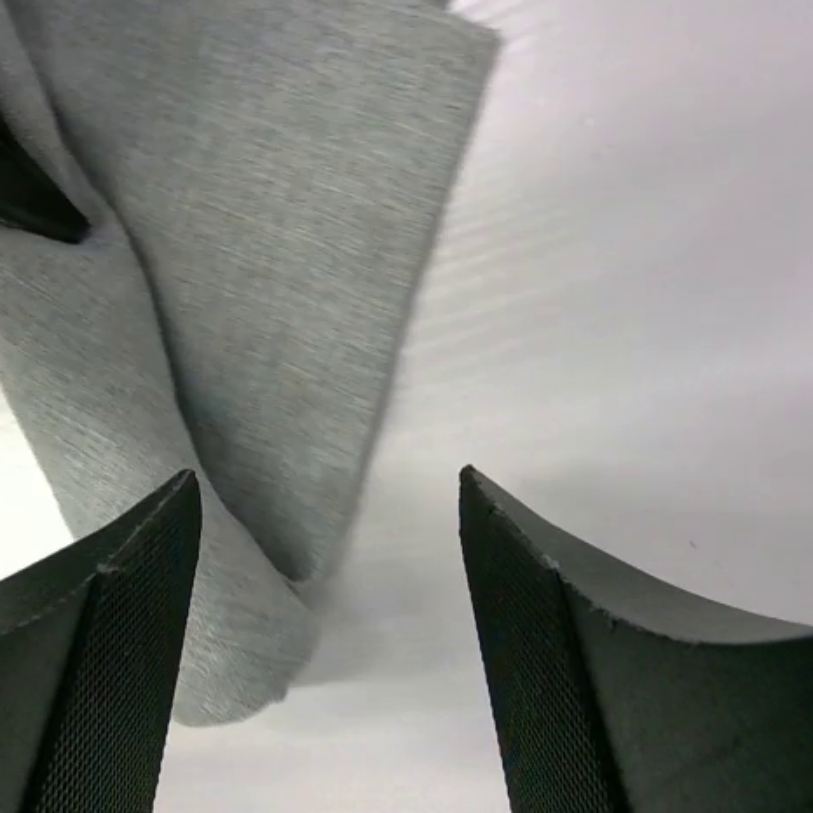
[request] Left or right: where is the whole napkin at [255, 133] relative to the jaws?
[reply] The whole napkin at [255, 133] is positioned to the gripper's left.
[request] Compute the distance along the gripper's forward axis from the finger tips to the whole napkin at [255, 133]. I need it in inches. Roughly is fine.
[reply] Depth-wise, along the approach, the whole napkin at [255, 133] lies in front of the fingers by 4 in.
